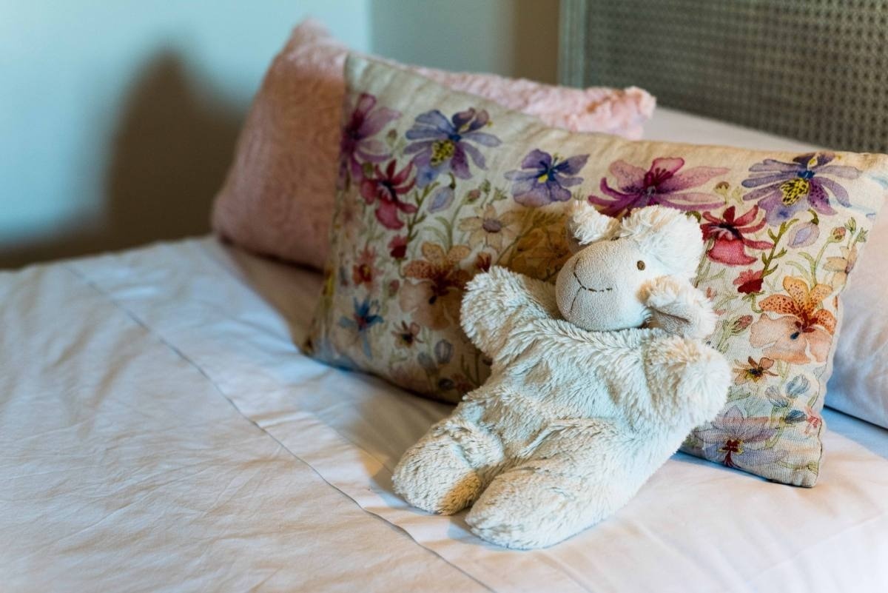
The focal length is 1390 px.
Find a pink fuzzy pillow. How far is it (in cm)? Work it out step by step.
Location: (311, 138)
Opposite edges: (230, 173), (649, 95)
Apparent size = √((649 − 230)² + (173 − 95)²) = 426 px
Actual size ≈ 44.9 cm
Depth = focal length × actual size / apparent size = 1390 × 44.9 / 426 = 146.5 cm
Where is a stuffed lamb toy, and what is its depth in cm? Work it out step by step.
Location: (574, 383)
Opposite edges: (468, 522), (694, 223)
Apparent size = √((694 − 468)² + (522 − 223)²) = 375 px
Actual size ≈ 27.1 cm
Depth = focal length × actual size / apparent size = 1390 × 27.1 / 375 = 100.5 cm
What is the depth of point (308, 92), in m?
1.455
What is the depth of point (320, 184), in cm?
142.6
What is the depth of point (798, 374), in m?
1.025
